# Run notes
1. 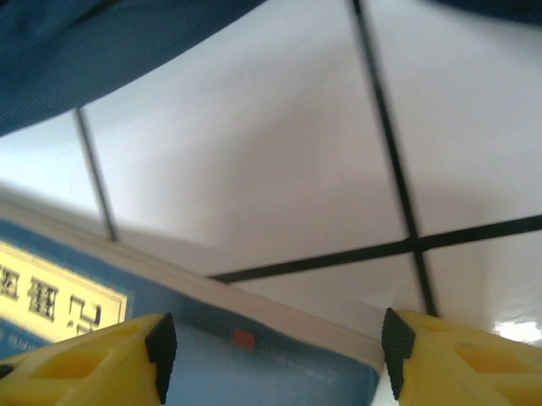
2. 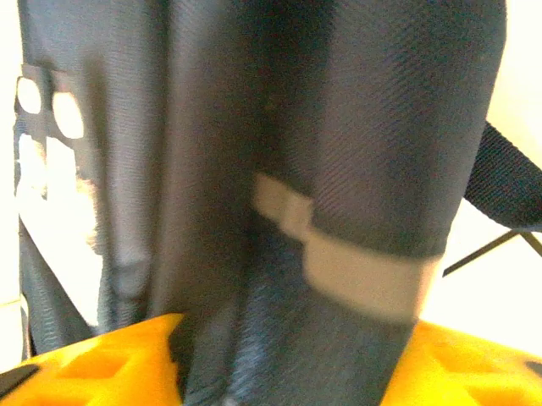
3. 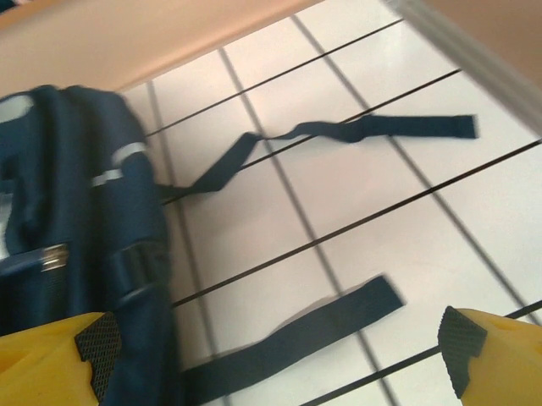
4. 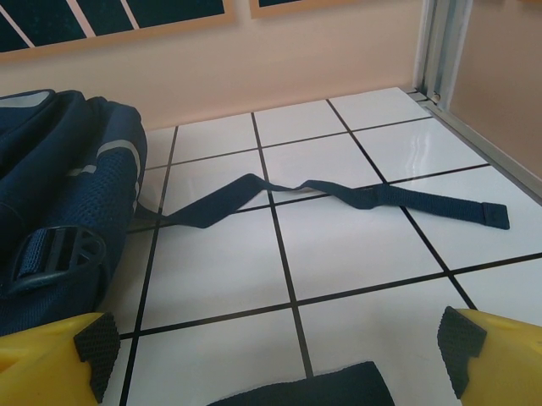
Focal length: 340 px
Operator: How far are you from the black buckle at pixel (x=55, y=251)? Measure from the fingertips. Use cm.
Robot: 11.3 centimeters
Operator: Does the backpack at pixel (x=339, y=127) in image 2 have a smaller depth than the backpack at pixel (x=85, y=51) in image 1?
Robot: yes
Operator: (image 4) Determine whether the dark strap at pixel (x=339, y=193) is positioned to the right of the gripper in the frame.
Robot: yes
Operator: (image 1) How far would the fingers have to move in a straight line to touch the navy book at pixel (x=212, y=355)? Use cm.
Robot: 2.6 centimeters
